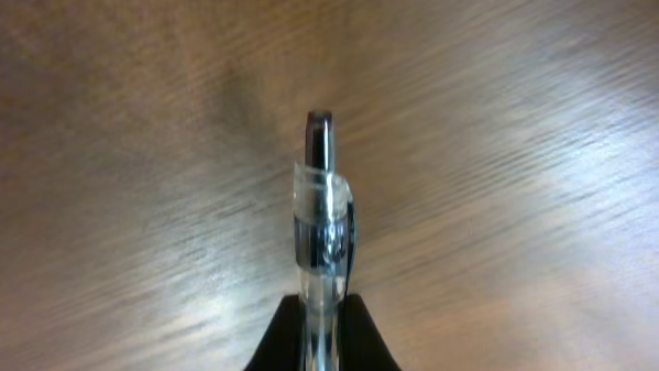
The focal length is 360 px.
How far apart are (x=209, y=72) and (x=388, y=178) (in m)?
0.050

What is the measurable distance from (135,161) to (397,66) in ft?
0.218

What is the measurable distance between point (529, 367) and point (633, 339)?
39mm

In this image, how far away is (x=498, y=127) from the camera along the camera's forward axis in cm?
8.7

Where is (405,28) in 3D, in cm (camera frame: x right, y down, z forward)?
(1.6, -3.3, 7.5)

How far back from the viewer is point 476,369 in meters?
0.139

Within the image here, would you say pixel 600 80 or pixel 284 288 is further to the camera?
pixel 284 288

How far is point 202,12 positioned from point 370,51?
0.116ft

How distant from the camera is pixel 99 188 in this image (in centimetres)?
9.1

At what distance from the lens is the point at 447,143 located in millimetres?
89

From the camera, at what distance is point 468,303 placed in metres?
0.119

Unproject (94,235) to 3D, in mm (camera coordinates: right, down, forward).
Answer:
(-65, 14, 98)

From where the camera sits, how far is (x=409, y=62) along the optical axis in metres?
0.079

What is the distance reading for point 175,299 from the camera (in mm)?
112

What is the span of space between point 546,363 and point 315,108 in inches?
5.43

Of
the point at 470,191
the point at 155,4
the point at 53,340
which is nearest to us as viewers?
the point at 155,4

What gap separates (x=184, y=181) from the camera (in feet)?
0.298

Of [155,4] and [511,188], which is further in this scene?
[511,188]

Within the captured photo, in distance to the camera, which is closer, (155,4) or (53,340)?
(155,4)

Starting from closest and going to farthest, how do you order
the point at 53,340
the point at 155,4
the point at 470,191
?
the point at 155,4 < the point at 470,191 < the point at 53,340

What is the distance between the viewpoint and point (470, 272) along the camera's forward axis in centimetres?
11.2

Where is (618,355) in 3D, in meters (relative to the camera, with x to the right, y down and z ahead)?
(0.114, 0.067, 0.139)

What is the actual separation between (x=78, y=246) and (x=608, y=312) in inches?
6.86
